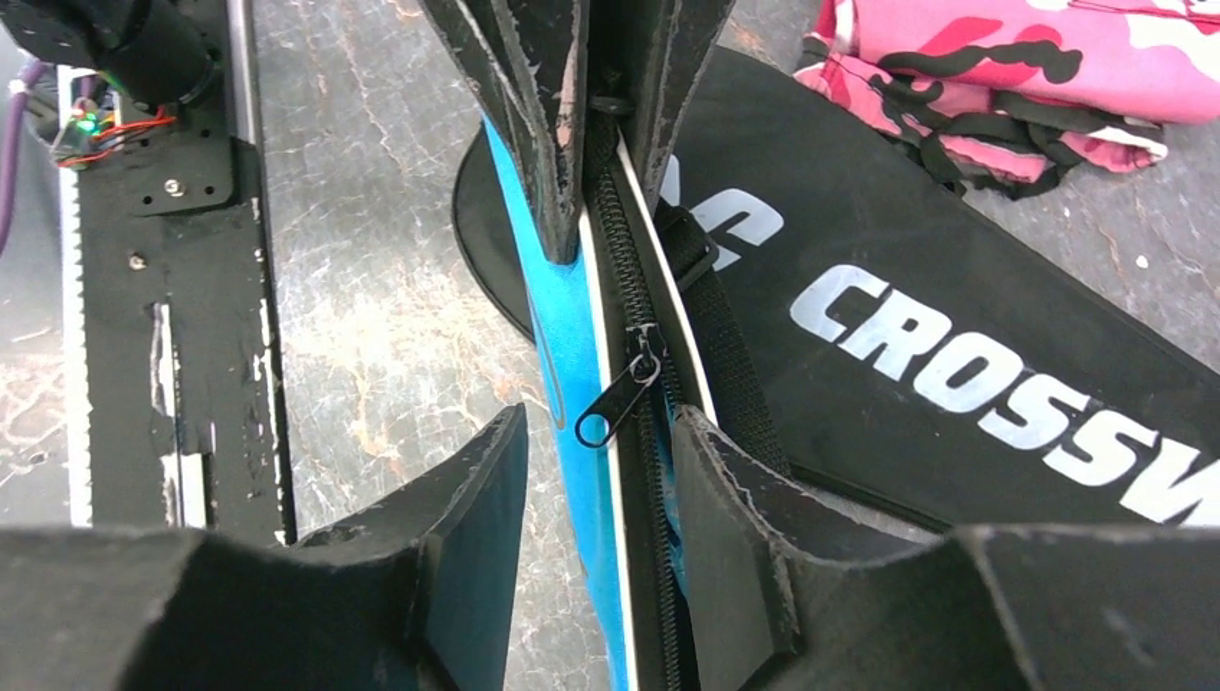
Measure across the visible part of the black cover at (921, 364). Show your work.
Physical span ≈ 32.5 cm
Edge pixels: (680, 194), (1140, 519)
Span in the image = sqrt((1140 - 680)^2 + (519 - 194)^2) = 563 px
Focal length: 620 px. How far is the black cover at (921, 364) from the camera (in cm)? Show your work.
Distance = focal length * physical span / span in the image = 620 * 32.5 / 563 = 35.8 cm
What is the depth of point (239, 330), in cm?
39.3
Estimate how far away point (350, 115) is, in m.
0.41
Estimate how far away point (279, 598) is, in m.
0.04
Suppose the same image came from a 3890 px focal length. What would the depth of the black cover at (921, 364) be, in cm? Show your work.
Distance = focal length * physical span / span in the image = 3890 * 32.5 / 563 = 224.6 cm
